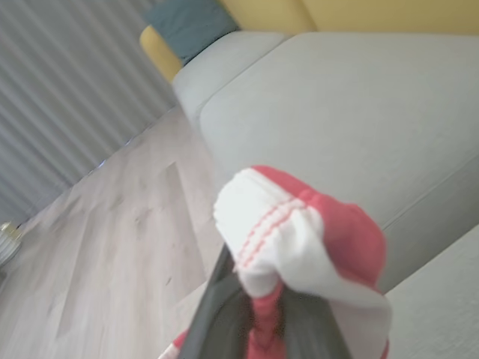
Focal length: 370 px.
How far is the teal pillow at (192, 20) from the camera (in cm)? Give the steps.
True span ≈ 42.9 cm
Endpoints: (165, 41), (217, 2)
Apparent span = √((217 - 165)² + (41 - 2)²) = 65 px
Distance from the camera = focal length × true span / apparent span = 370 × 42.9 / 65 = 244.2 cm
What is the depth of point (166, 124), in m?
3.070
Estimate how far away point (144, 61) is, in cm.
324.6
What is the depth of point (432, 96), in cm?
58.8
